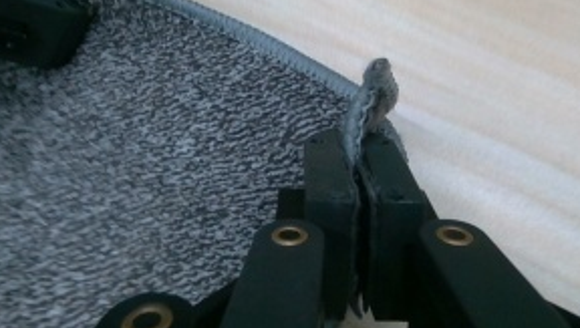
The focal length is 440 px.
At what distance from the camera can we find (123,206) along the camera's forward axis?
10.9 centimetres

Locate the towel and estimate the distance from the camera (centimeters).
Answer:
[103, 157], 11.7 centimeters

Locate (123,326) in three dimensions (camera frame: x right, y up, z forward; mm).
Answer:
(-21, -21, 58)

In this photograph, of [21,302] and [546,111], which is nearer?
[21,302]

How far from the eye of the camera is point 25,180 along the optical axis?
11.7 centimetres

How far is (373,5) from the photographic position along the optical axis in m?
0.147

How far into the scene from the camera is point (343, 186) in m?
0.078

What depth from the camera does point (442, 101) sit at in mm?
132

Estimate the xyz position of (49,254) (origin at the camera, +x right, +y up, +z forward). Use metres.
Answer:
(-0.056, -0.021, 0.105)

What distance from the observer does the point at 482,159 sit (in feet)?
0.409

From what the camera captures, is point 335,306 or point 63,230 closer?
point 335,306

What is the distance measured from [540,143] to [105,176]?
0.398 ft

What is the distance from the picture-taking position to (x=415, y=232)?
7.3 centimetres

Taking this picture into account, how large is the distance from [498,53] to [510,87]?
13 mm

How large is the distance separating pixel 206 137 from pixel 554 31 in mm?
117

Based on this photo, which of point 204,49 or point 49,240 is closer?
point 49,240

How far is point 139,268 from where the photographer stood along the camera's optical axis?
101mm
